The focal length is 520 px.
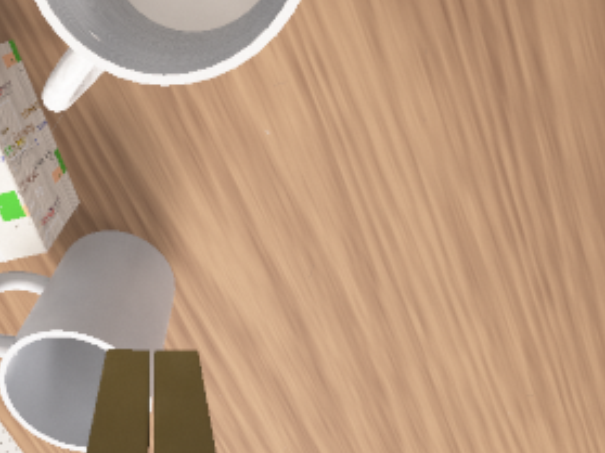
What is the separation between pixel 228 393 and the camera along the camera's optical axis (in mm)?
332

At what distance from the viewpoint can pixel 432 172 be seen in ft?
0.89

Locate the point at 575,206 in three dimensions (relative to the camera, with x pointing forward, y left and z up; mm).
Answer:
(288, -119, 12)

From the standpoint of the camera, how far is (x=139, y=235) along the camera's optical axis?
0.899ft

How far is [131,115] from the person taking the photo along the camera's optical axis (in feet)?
0.79

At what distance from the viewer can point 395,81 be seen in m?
0.25

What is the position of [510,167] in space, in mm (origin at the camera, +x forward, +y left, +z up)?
(275, -90, 29)

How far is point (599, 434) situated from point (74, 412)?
0.947 ft

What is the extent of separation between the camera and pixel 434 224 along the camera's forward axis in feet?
0.94

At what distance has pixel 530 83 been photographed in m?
0.26

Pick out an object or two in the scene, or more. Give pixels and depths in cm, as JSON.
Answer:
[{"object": "mug", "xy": [81, 302], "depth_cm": 21.5}]

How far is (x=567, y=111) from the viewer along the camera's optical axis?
0.26 m
